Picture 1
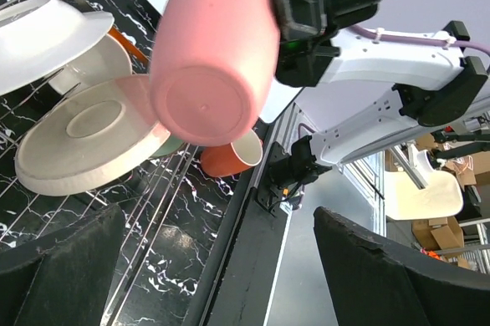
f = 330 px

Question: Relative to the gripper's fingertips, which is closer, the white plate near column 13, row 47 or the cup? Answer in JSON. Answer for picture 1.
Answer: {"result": "white plate"}

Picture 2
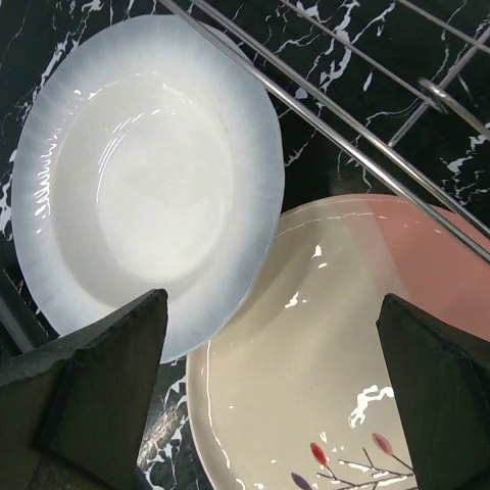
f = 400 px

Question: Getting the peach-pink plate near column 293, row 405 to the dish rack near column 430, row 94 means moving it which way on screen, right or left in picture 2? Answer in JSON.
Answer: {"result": "right"}

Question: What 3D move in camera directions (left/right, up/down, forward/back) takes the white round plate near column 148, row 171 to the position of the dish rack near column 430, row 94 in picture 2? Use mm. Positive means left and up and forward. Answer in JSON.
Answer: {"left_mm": -168, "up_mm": 27, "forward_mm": -67}

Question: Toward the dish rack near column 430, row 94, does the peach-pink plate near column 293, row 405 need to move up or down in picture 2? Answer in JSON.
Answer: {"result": "up"}

